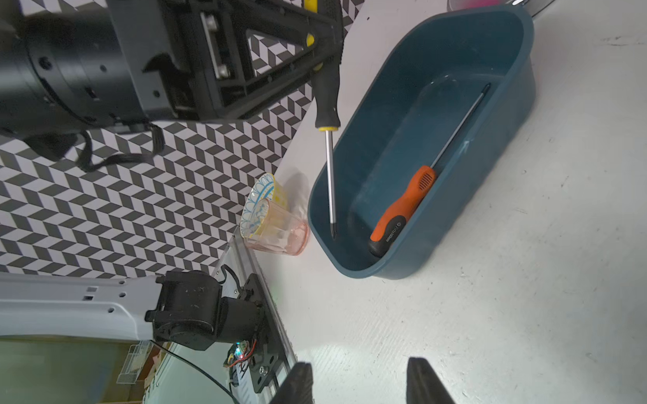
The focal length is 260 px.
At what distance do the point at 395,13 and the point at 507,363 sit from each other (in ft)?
1.604

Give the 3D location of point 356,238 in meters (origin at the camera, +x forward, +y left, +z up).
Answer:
(0.302, -0.041, -0.041)

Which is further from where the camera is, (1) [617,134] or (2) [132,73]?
(1) [617,134]

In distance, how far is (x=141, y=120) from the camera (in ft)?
0.552

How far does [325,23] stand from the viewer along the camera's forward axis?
15.7 centimetres

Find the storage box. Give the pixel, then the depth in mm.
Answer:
(448, 189), 194 mm

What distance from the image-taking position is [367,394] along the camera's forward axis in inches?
9.16

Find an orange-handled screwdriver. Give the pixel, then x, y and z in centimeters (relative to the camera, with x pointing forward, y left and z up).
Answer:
(402,205), at (26.0, -8.1, -0.4)

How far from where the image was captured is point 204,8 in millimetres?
136

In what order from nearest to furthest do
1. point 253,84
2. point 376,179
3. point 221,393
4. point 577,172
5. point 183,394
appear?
point 253,84, point 577,172, point 376,179, point 221,393, point 183,394

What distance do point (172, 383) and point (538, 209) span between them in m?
0.736

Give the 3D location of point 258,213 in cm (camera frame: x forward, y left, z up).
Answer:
(42.1, 10.0, -1.9)

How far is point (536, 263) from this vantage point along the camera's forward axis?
0.173 m

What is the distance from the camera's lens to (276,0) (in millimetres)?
150

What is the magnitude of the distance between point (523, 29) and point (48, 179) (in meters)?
0.676

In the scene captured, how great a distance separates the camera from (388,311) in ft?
0.815

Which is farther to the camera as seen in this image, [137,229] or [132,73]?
[137,229]

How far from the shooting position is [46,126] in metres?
0.162

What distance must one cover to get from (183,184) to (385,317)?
0.494 metres
